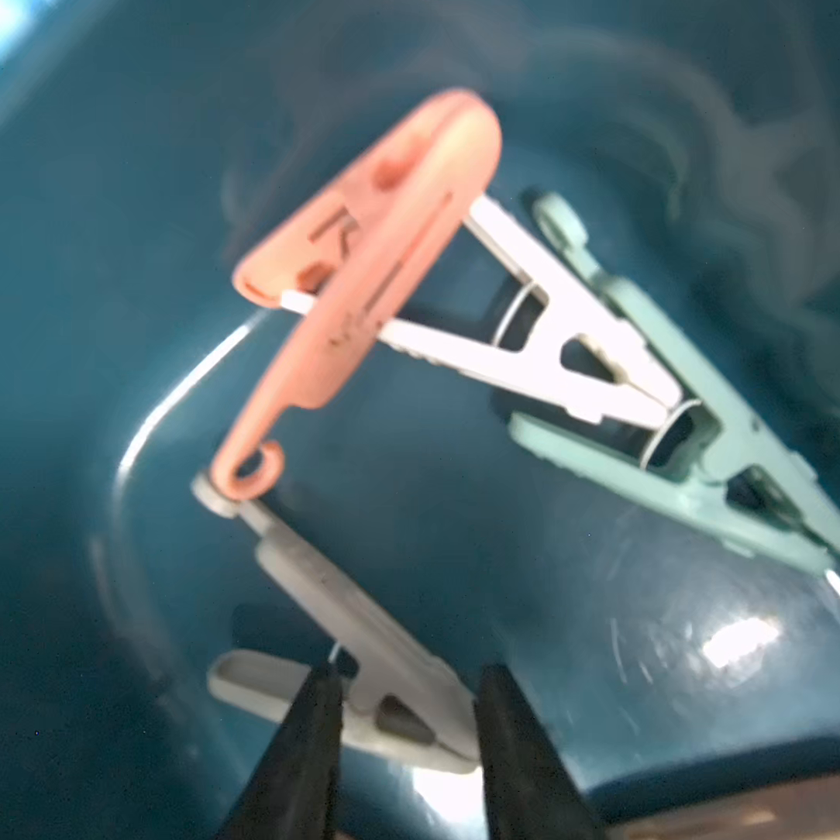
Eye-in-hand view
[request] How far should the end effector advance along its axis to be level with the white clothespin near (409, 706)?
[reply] Roughly 0.005m.
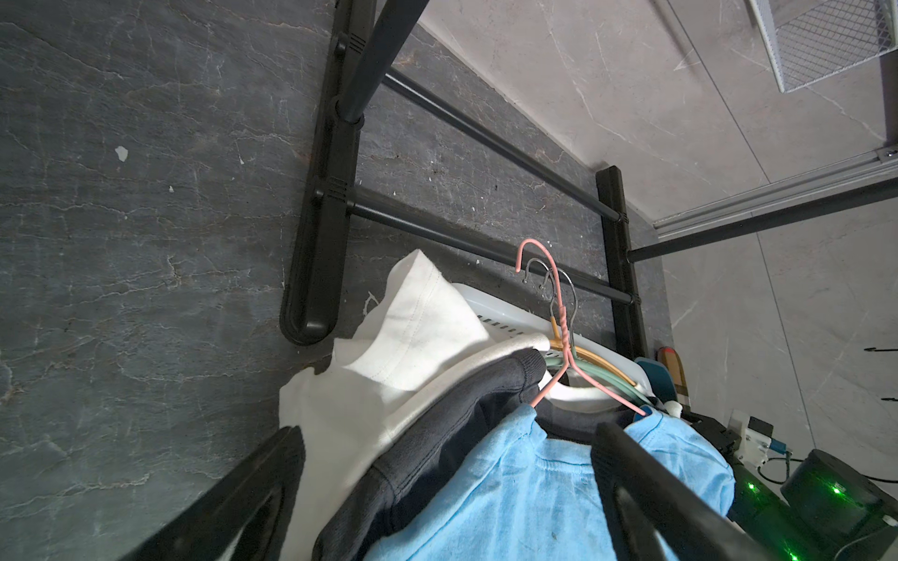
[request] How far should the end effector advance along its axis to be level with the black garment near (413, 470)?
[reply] Roughly 0.034m.
